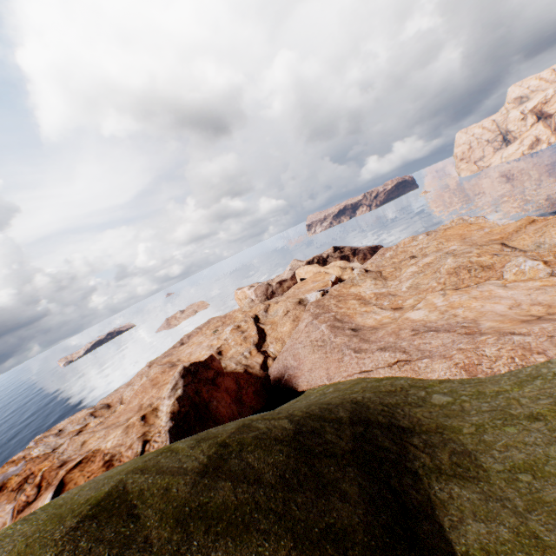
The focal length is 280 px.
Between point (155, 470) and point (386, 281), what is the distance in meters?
41.9

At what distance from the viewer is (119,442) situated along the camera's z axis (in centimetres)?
1792

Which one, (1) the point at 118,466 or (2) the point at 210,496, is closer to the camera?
(2) the point at 210,496

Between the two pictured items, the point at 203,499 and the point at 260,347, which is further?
the point at 260,347

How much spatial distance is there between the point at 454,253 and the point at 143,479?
139ft

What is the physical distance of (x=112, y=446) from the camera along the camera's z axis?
17828 millimetres

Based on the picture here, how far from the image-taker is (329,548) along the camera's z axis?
6.96m

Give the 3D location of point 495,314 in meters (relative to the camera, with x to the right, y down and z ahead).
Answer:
(18.19, 3.01, 23.23)

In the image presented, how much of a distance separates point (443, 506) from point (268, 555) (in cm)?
593

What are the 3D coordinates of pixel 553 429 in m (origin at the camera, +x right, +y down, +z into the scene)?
(11.34, 6.23, 11.43)

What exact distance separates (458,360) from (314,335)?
17741 millimetres

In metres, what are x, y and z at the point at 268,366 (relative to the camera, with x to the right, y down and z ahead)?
(-1.42, 12.50, 39.41)

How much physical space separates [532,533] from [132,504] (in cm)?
1107

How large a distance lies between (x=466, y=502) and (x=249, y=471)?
22.8ft

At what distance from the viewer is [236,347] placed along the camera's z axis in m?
47.0

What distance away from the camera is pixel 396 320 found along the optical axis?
101 ft

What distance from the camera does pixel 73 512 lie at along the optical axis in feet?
24.3

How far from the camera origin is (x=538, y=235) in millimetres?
32844

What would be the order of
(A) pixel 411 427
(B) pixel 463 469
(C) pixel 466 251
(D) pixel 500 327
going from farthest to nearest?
(C) pixel 466 251 > (D) pixel 500 327 > (A) pixel 411 427 > (B) pixel 463 469

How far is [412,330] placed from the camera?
1028 inches

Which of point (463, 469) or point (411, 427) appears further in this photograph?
point (411, 427)

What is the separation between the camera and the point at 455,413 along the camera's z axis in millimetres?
14742

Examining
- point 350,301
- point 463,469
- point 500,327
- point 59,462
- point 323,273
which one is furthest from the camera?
point 323,273
